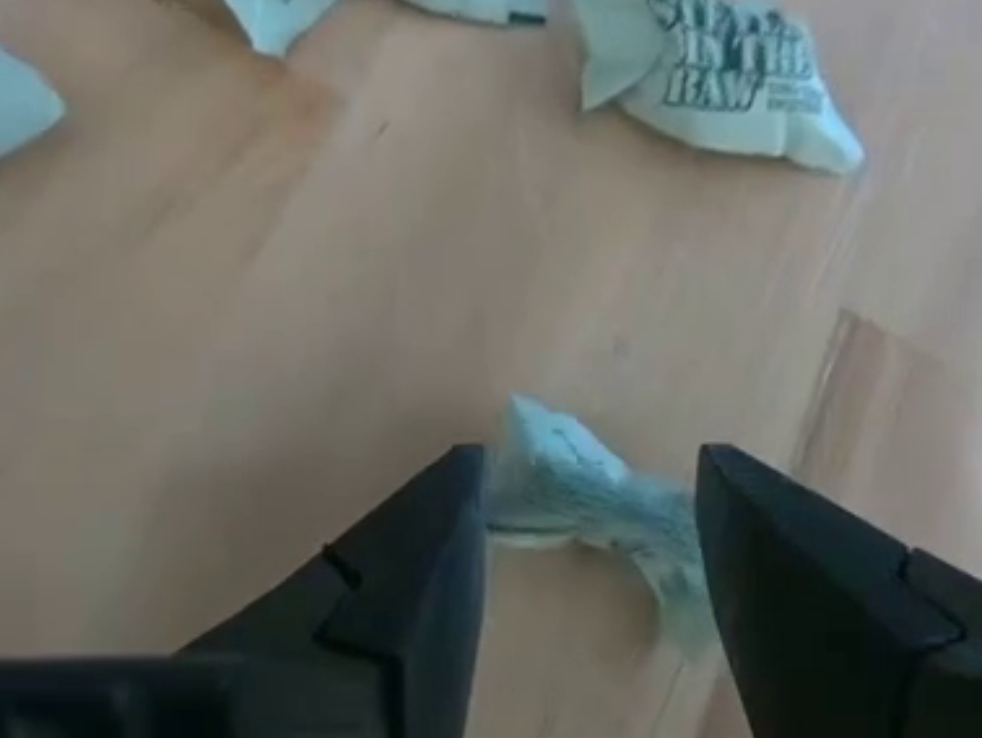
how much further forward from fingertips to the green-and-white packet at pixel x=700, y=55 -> 4.1 centimeters.
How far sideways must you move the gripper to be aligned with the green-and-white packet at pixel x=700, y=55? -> Right 1.6 centimeters.
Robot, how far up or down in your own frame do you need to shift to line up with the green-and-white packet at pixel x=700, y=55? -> Up 5.2 centimeters.
